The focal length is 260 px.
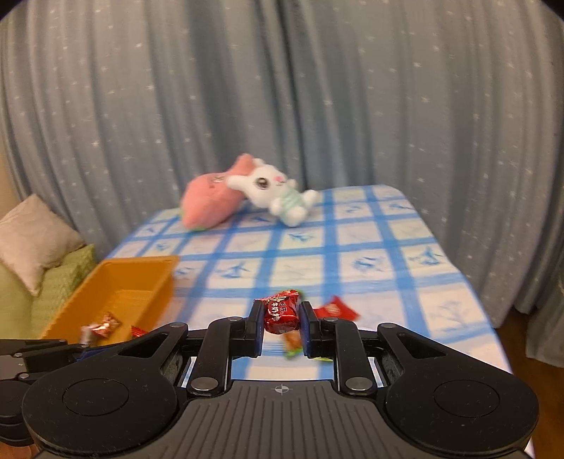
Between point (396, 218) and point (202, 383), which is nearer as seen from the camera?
point (202, 383)

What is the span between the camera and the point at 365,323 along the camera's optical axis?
337 mm

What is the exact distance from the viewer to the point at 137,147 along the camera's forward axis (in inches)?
32.21

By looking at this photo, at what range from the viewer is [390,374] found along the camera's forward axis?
2.74 inches

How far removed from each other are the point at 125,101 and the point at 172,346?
99.3cm

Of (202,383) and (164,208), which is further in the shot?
(164,208)

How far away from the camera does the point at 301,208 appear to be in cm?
56.1

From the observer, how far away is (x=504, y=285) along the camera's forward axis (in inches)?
33.89

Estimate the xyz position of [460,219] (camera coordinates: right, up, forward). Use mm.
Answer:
(712, 98, 868)

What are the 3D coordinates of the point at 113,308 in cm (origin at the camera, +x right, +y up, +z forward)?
(-34.2, -13.0, 44.9)

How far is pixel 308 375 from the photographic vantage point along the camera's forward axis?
0.287m

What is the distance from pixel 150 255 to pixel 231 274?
0.267 meters

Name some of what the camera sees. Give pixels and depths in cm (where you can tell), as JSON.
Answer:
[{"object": "pillow", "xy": [31, 240]}, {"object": "small red candy", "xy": [282, 310], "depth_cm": 13.4}]

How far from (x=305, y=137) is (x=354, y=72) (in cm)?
26.2

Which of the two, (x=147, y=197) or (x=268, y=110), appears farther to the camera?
(x=147, y=197)

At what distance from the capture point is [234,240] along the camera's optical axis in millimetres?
601

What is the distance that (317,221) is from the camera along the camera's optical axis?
61.2cm

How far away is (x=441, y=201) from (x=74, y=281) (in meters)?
1.390
